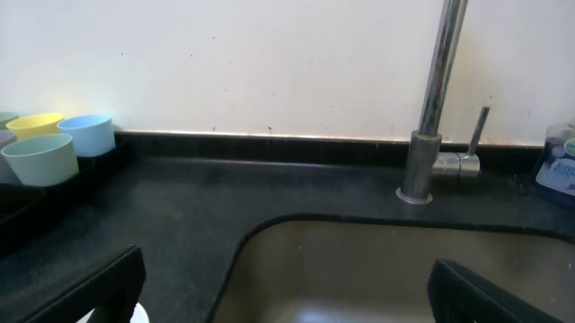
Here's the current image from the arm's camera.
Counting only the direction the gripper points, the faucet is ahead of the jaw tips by 10.3 in.
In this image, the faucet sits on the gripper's right.
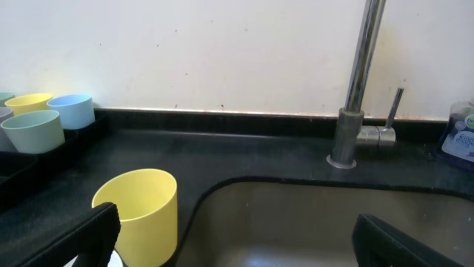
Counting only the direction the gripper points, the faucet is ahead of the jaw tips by 10.3 in.
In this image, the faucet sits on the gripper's right.
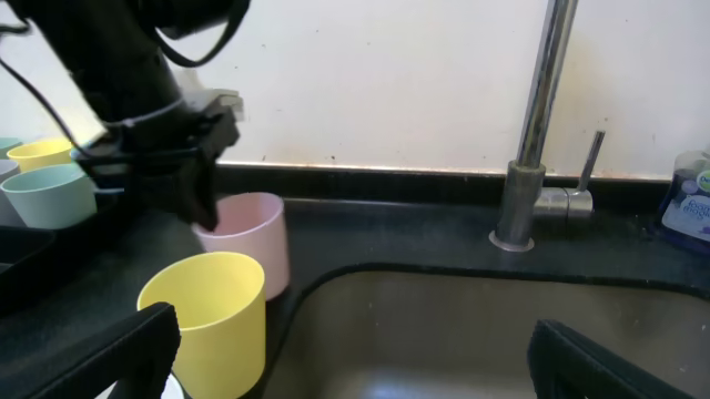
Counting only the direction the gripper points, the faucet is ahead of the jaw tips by 10.3 in.
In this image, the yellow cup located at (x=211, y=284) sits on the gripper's left.
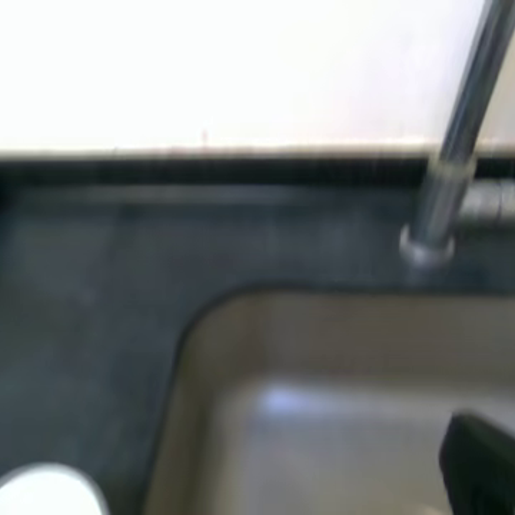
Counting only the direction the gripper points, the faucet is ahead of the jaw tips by 12.5 in.
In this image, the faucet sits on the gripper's right.
